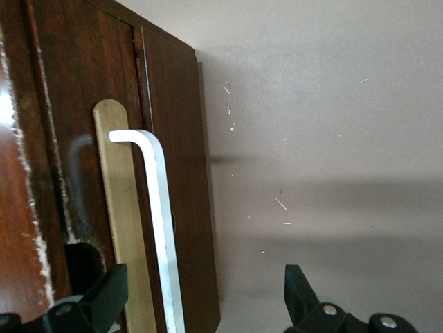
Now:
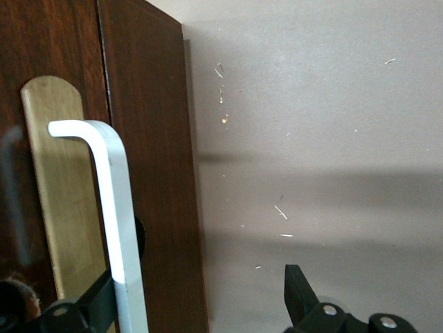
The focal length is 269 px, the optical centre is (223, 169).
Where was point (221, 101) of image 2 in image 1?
[229, 113]
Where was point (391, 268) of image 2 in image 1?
[371, 246]
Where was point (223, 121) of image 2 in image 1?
[231, 129]
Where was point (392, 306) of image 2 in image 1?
[373, 278]
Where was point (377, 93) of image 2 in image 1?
[355, 105]
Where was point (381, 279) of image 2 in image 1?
[363, 256]
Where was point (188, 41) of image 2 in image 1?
[201, 63]
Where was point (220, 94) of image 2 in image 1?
[228, 106]
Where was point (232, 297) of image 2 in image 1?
[240, 280]
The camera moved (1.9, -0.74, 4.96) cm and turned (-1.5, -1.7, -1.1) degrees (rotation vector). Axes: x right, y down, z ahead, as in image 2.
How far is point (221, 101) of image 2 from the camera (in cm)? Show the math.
Same point in image 1: (229, 113)
Lens distortion: small
Without the rotation = (229, 113) rotated by (1.5, 1.7, 1.1) degrees = (238, 106)
Disparity in x = 238 - 221 = 17 px
Pixels from centre = 238 - 223 = 15 px
Depth = (focal length * move right - pixels from centre * move ahead) / disparity = (269 * 1.9 - 15 * 4.96) / 17 = (511.1 - 74.4) / 17 = 436.7 / 17 = 25.7 cm
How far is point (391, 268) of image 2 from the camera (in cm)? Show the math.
Same point in image 1: (371, 246)
Lens distortion: small
Without the rotation = (371, 246) rotated by (1.5, 1.7, 1.1) degrees = (379, 243)
Disparity in y = 243 - 268 = -25 px
Pixels from centre = 243 - 169 = 74 px
Depth = (focal length * move down - pixels from centre * move ahead) / disparity = (269 * (-0.74) - 74 * 4.96) / (-25) = (-199.06 - 367.04) / (-25) = -566.1 / (-25) = 22.6 cm
